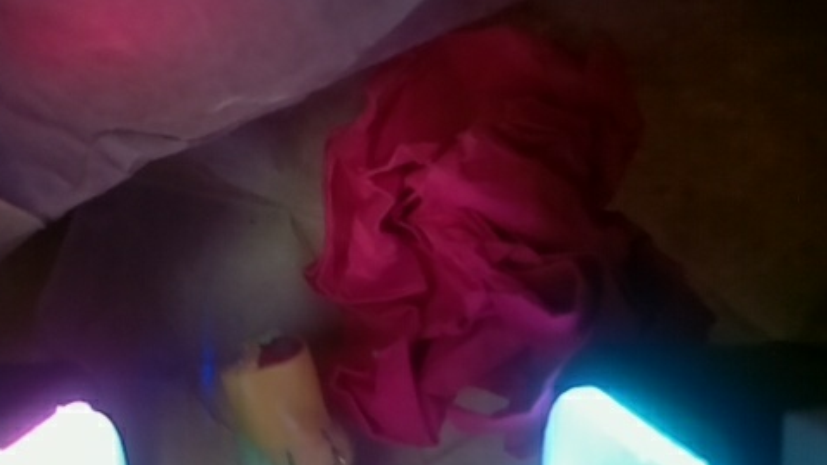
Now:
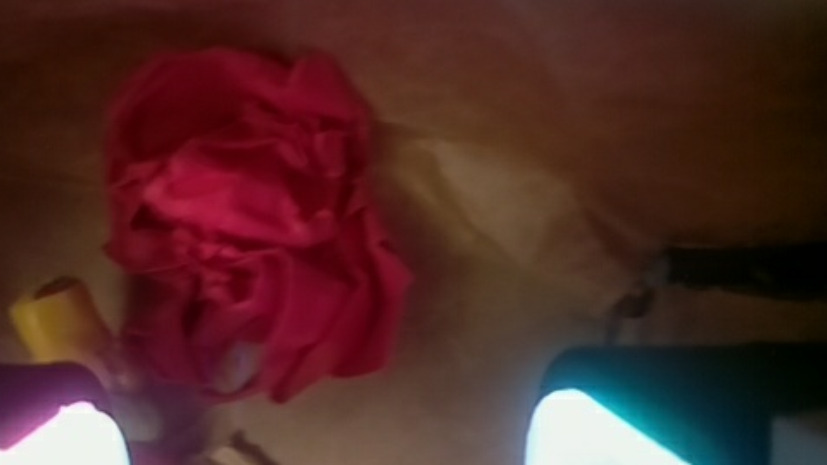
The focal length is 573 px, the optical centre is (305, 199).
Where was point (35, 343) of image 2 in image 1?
[249, 416]
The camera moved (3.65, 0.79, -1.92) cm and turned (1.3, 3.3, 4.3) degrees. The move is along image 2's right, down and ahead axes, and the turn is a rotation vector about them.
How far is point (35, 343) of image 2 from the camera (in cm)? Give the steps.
Match in image 1: (249, 416)
Lens distortion: small
With the camera's turn undone = (249, 416) rotated by (-1.3, -3.3, -4.3) degrees = (232, 437)
Disparity in x = 232 - 35 = 197 px
Pixels from centre = 232 - 305 = -73 px
Depth = (focal length × move right - pixels from centre × move ahead) / disparity = (573 × 3.65 - (-73) × (-1.92)) / 197 = (2091.45 - 140.16) / 197 = 1951.29 / 197 = 9.9 cm
